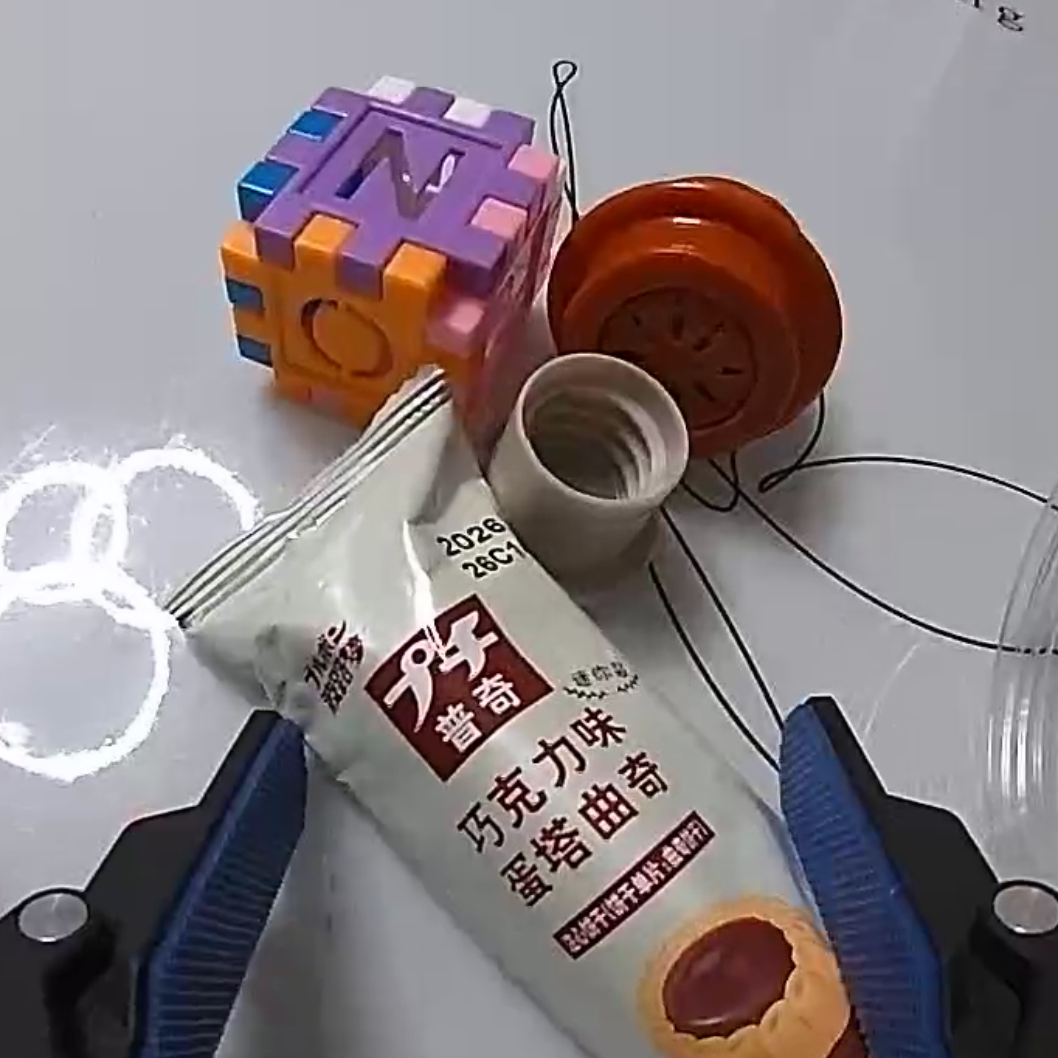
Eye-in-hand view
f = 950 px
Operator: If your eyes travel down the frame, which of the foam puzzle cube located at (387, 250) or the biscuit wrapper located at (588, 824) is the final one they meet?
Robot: the biscuit wrapper
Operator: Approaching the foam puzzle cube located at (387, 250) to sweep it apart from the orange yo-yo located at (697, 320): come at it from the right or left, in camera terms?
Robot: right
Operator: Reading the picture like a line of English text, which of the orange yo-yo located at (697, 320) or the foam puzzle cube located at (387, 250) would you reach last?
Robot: the orange yo-yo
